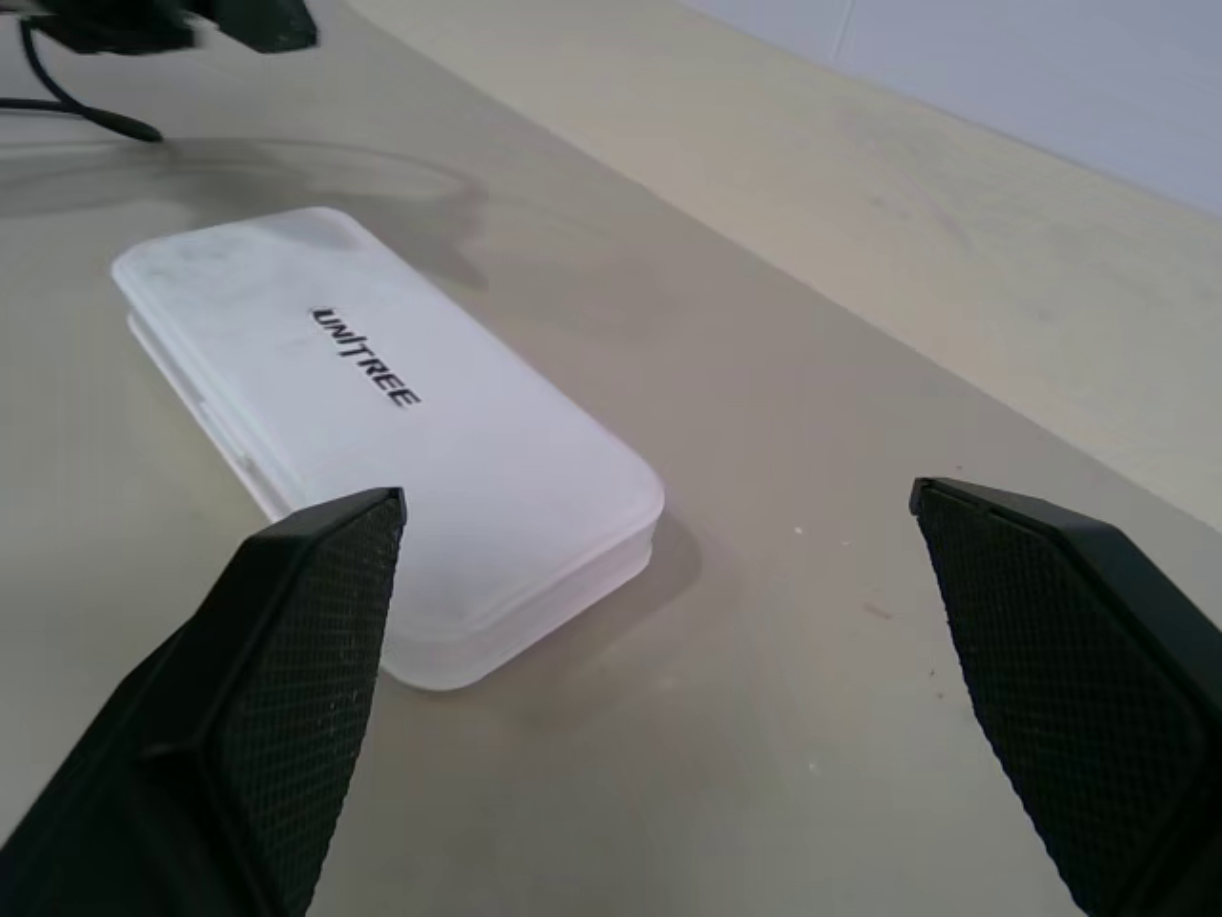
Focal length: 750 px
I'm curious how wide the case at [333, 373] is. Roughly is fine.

Approx. 87 millimeters.

